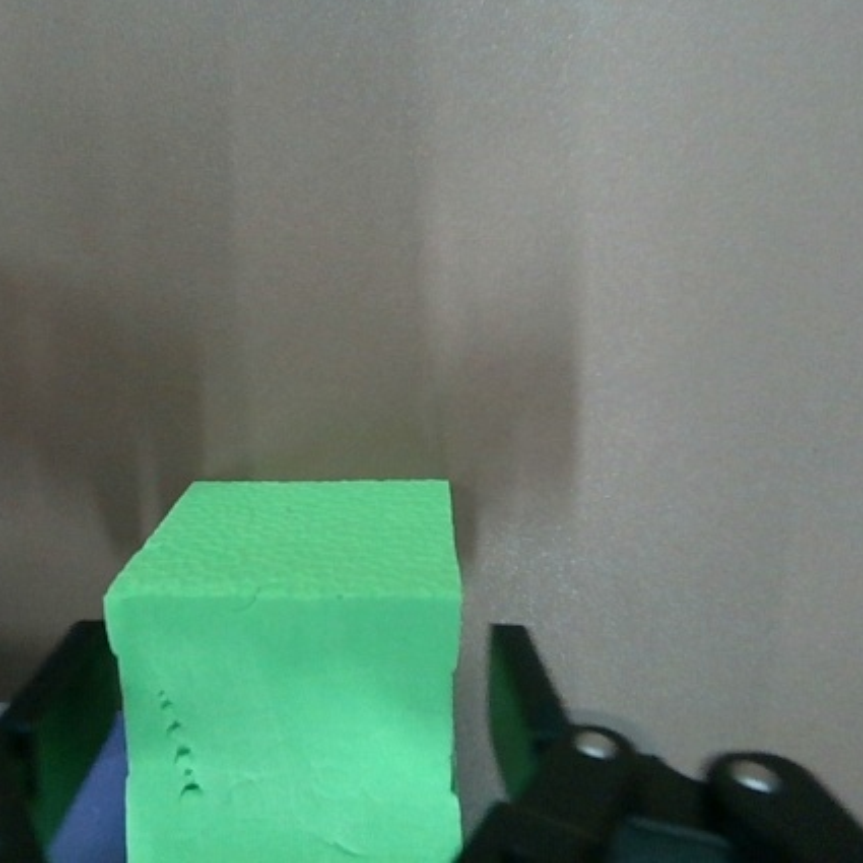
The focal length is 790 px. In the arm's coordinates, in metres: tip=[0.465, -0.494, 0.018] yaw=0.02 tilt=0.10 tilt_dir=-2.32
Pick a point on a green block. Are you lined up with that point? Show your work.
Green block: pixel (287, 671)
Where the gripper would land: (300, 681)
Error right in the picture ≈ 0.003 m
Error up in the picture ≈ 0.024 m
Picture right, in the arm's axes = (cos(yaw), sin(yaw)) = (cos(0.02), sin(0.02)) = (1.000, 0.020)
Picture up, in the arm's axes = (-sin(yaw), cos(yaw)) = (-0.020, 1.000)
Move = error right × picture right + error up × picture up = 0.003 × (1.000, 0.020) + 0.024 × (-0.020, 1.000) = (0.003, 0.024) m
New position = tip + move = (0.465, -0.494) + (0.003, 0.024) = (0.468, -0.470) m
Length of the move = √(0.003² + 0.024²) = 0.024 m
Lined up (within 0.02 m)? 0.024 ≥ 0.02, so no
